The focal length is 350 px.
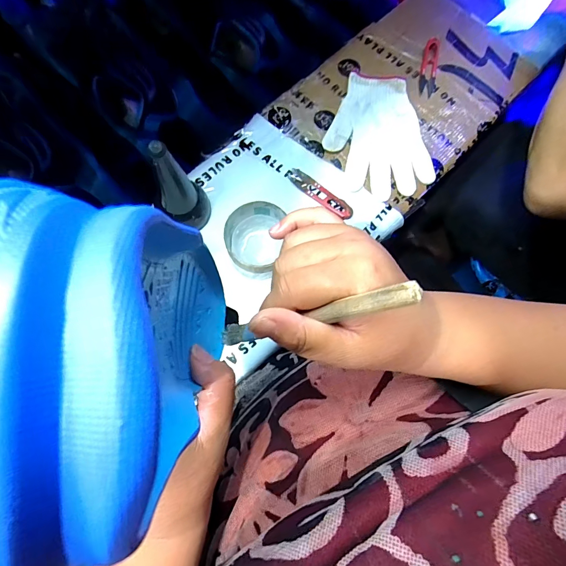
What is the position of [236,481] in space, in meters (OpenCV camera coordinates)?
(-0.036, 0.153, 0.273)

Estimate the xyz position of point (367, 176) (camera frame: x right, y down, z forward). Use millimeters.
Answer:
(120, -150, 499)

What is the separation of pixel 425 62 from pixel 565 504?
0.61m

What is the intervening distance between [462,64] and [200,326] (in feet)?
1.99

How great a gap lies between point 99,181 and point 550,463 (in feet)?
1.93

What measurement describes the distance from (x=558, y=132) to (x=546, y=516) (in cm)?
44.4

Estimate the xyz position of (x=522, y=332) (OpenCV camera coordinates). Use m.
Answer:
(0.152, 0.032, 0.225)

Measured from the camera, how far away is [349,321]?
197mm

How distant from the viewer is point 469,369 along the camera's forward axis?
22.1cm

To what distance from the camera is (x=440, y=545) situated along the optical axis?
14.1 cm

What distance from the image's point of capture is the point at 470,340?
0.22 meters

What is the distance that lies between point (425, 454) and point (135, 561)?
171 millimetres

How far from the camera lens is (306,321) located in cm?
18.8

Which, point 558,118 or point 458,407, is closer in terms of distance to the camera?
point 458,407

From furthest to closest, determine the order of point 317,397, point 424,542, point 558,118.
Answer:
point 558,118 → point 317,397 → point 424,542

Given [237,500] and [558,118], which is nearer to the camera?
[237,500]

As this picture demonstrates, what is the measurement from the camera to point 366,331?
0.638 ft

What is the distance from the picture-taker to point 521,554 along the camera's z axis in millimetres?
132

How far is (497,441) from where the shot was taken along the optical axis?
17.6 cm

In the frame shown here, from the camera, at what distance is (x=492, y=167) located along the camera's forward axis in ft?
2.15

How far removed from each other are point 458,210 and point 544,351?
1.750ft

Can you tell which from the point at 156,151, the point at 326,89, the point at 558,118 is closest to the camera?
the point at 156,151

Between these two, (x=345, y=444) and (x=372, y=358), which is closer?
(x=372, y=358)
